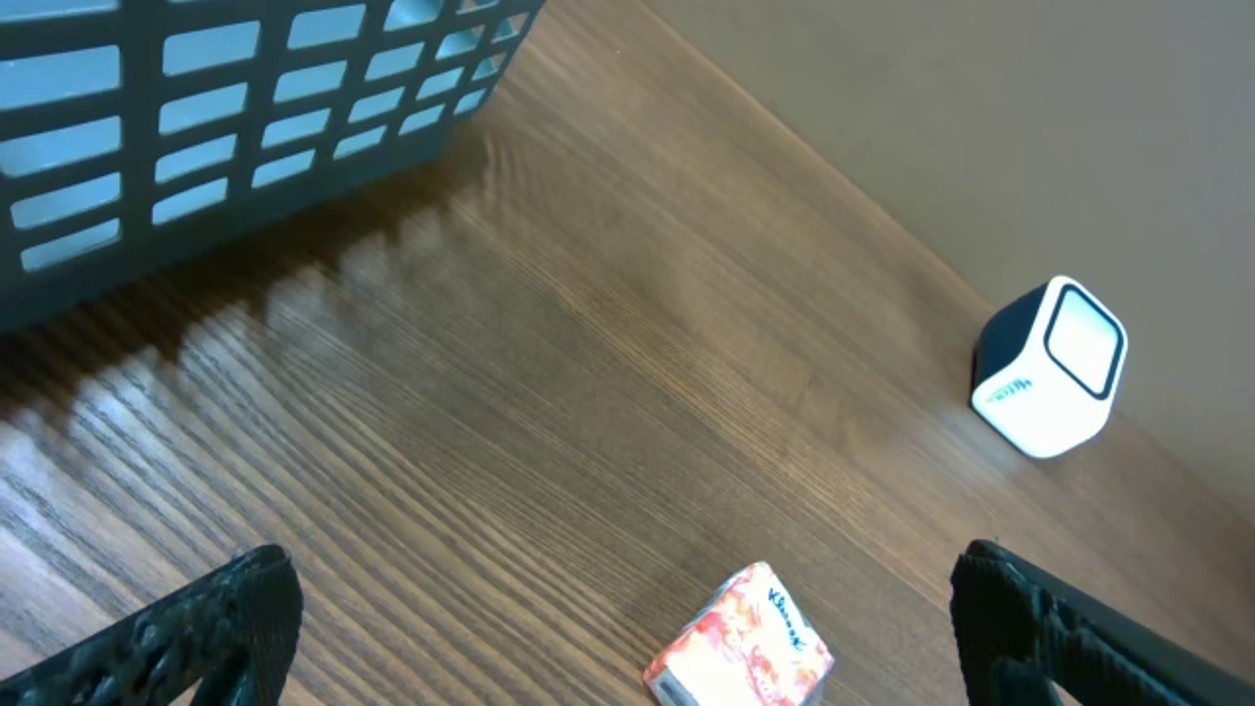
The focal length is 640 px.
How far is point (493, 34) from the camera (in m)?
0.299
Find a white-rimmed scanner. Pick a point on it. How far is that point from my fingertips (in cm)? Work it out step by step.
Where the fingertips would meet: pixel (623, 580), depth ≈ 9.5 cm
White-rimmed scanner: pixel (1052, 346), depth ≈ 48.6 cm
Forward = object depth - fingertip depth = 48.6 - 9.5 = 39.1 cm
Right of the fingertips ≈ 32.6 cm
Down from the fingertips ≈ -4.0 cm
Straight-line distance = sqrt(forward^2 + right^2 + down^2) = sqrt(39.1^2 + 32.6^2 + (-4.0)^2) = 51.1 cm
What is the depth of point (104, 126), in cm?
18.0
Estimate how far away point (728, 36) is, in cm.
59.0
